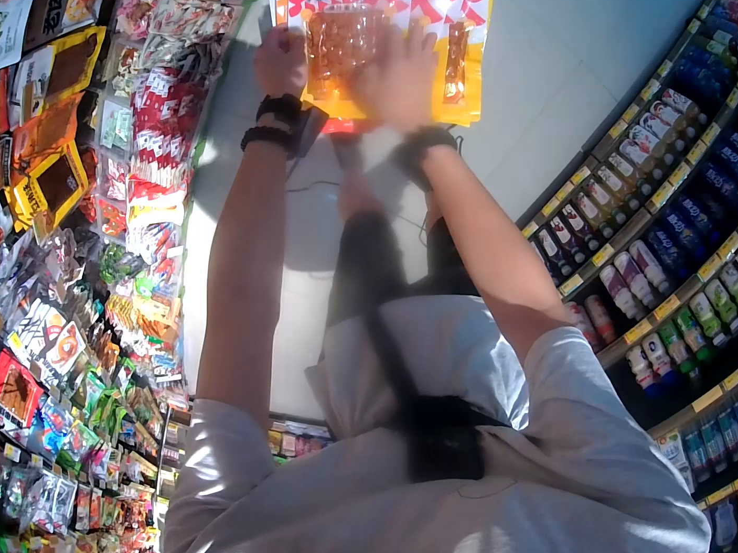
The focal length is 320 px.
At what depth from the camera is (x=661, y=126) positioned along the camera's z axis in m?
0.687

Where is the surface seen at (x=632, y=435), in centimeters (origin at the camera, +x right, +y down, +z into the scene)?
(18.6, 11.9, 15.3)

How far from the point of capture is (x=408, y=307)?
0.495m

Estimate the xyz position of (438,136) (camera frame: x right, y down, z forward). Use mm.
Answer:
(71, -147, 310)

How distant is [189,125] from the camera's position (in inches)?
29.42

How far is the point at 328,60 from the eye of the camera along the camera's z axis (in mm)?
385

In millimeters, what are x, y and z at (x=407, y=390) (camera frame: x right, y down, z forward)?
(47, 147, 395)

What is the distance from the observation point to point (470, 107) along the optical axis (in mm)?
440

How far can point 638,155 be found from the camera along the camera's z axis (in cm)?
79.9

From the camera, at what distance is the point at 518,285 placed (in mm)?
262

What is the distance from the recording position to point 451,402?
0.380 m

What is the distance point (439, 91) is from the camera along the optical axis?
41.9 cm
